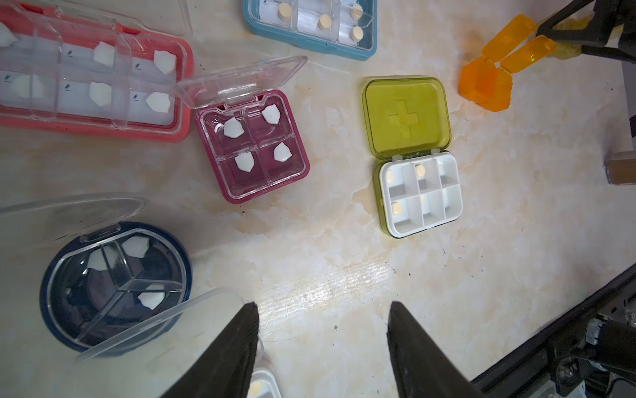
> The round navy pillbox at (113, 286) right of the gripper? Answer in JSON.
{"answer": false}
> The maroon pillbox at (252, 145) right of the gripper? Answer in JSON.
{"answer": false}
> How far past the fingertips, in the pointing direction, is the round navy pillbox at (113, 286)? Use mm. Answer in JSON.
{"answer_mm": 34}
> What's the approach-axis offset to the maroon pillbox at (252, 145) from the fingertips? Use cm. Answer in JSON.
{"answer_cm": 10.4}
